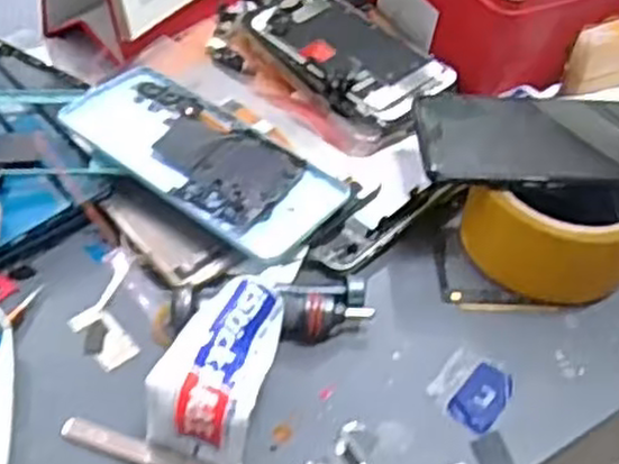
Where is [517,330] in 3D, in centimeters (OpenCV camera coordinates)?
(10.7, 5.1, 43.5)

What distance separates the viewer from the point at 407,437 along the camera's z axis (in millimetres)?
384

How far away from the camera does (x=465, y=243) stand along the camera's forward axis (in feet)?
1.556

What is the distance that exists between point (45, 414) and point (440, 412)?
18.7cm

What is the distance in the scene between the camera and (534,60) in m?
0.547

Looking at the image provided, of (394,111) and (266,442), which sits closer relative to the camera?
(266,442)

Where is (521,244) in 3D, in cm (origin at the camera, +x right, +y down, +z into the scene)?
(10.9, 0.6, 43.4)

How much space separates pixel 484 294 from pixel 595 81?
0.629 ft

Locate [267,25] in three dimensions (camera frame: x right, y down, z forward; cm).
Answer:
(-2.8, -13.9, 55.2)

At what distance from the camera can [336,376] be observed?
0.406 meters

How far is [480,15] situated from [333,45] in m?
0.093

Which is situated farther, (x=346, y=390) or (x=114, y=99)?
(x=114, y=99)

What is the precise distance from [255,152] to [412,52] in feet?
0.455

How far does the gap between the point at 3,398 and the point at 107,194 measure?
134 mm

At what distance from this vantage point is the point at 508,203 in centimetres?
43.3

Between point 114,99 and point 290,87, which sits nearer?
point 114,99

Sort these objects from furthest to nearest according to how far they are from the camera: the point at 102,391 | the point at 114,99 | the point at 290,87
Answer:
1. the point at 290,87
2. the point at 114,99
3. the point at 102,391

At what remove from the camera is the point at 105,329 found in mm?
412

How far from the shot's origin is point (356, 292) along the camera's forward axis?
424 mm

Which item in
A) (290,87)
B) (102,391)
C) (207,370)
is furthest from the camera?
(290,87)

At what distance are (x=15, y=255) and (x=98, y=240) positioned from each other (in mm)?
47

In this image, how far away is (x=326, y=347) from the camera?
1.371 feet

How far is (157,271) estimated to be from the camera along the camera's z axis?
43.4 centimetres
